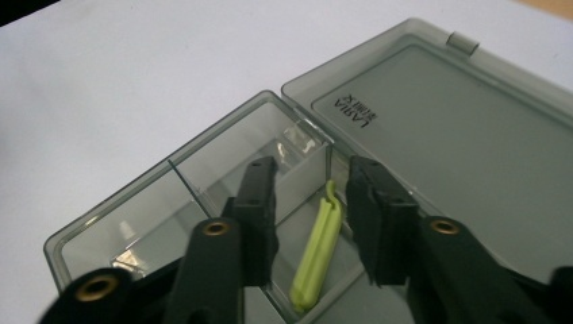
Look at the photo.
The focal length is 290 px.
Find the lime-green clip and give the pixel.
(316,253)
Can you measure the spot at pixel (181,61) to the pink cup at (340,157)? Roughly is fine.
Can't see any pink cup.
